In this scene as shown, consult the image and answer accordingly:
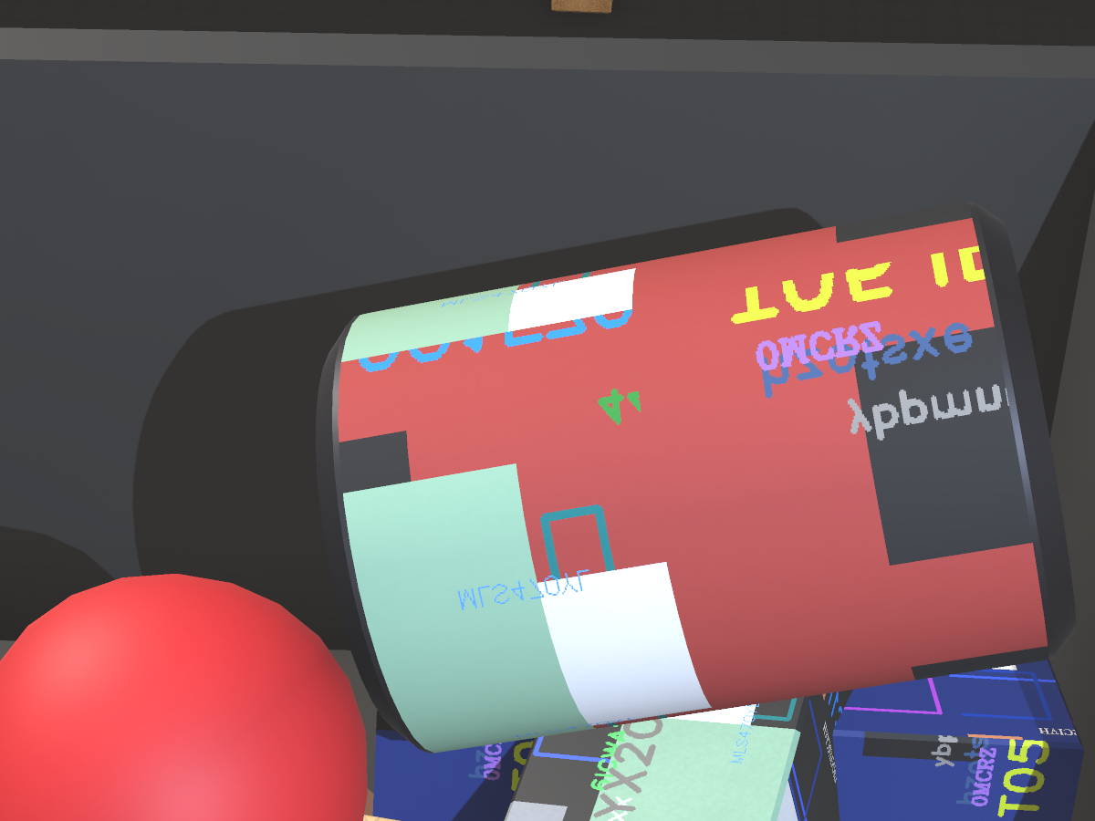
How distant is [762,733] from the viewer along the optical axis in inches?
15.05

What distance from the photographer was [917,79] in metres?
0.445

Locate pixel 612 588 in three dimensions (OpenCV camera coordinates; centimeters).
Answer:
(1.0, 2.7, 34.3)

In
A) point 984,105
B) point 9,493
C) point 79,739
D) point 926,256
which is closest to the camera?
point 79,739

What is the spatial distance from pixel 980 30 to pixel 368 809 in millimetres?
2169

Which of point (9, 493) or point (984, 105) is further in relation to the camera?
point (9, 493)

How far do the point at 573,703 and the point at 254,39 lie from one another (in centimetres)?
16.6

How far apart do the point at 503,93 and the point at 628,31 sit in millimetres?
2123

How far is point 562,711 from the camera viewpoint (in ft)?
1.182

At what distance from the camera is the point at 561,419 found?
345mm

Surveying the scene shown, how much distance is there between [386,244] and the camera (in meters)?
0.477

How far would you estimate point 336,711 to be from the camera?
0.332m

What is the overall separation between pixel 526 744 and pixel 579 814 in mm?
27

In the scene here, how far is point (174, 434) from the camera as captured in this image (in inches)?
20.27

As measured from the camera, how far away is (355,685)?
0.550 meters

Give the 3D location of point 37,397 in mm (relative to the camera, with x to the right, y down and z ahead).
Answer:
(-113, -3, 509)

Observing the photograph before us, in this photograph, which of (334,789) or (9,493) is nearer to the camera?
(334,789)

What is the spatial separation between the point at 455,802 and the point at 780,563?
0.098 meters

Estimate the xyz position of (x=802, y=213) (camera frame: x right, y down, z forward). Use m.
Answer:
(0.052, -0.040, 0.467)

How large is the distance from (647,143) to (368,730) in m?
0.164

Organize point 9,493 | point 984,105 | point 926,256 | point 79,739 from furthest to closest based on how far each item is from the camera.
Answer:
point 9,493
point 984,105
point 926,256
point 79,739

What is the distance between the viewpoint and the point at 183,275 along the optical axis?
48.5 cm
